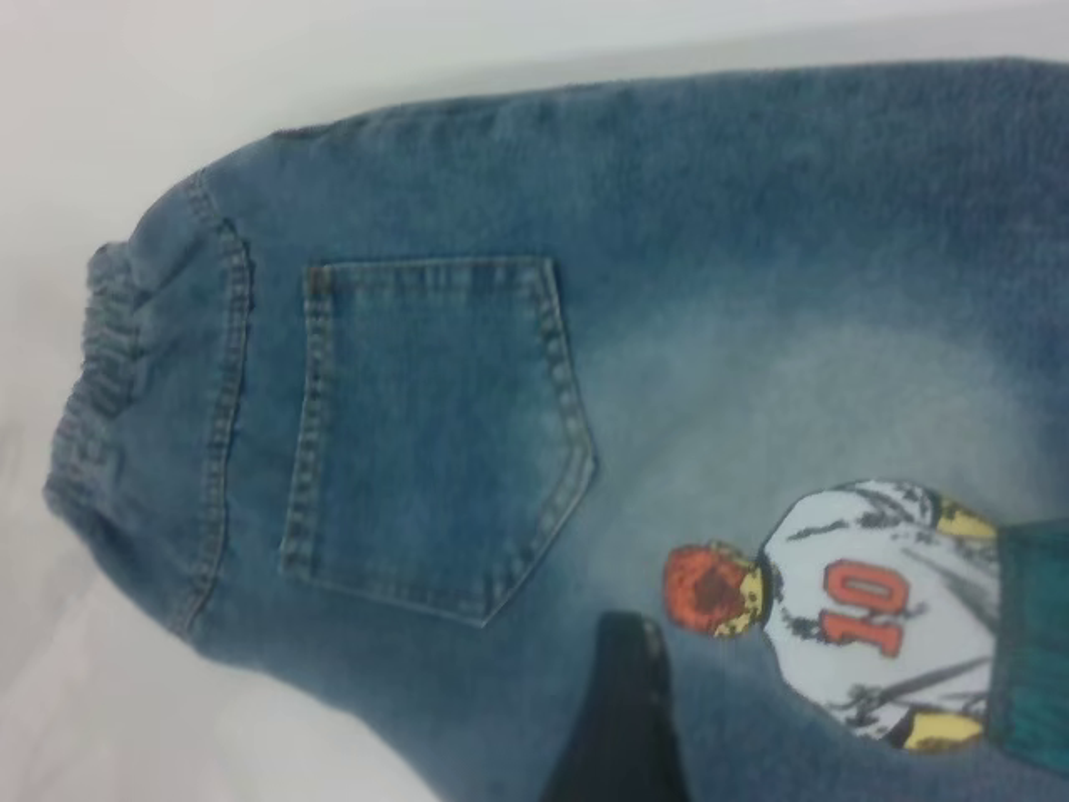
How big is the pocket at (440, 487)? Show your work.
True size ≈ 12.4 cm
Endpoints: (428, 614), (462, 256)
Size in pixels = √((462 - 428)² + (614 - 256)²) = 360 px
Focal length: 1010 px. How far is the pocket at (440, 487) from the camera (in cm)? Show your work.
Depth = focal length · true size / size in pixels = 1010 · 12.4 / 360 = 34.8 cm
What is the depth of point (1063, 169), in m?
0.24
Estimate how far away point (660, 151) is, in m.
0.31
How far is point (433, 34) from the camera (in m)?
0.37
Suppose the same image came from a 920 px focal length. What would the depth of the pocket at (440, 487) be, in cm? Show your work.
Depth = focal length · true size / size in pixels = 920 · 12.4 / 360 = 31.7 cm
